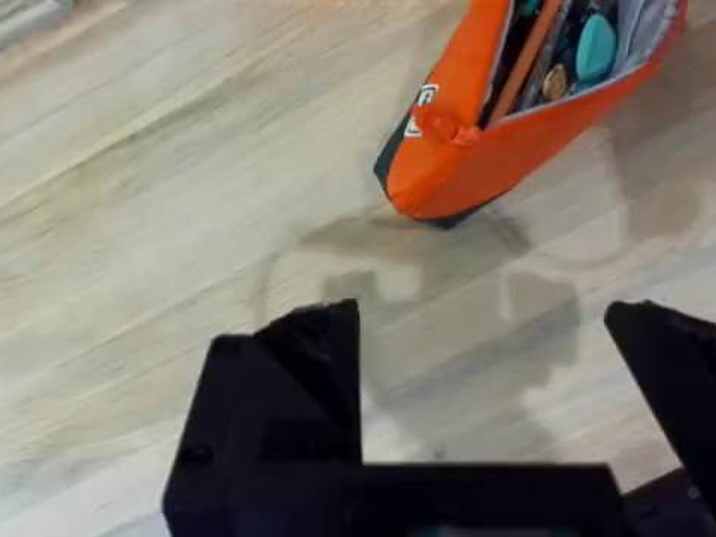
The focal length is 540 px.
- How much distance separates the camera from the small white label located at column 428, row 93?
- Approximately 14.7 in.
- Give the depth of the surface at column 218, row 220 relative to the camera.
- Approximately 17.0 in.
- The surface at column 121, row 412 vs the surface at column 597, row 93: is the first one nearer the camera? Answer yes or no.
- No.
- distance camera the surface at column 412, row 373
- Approximately 16.6 in.
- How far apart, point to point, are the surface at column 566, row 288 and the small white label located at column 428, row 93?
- Approximately 7.0 in.
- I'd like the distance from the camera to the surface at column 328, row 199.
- Approximately 16.7 in.
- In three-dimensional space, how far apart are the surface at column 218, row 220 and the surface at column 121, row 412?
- Approximately 6.9 in.
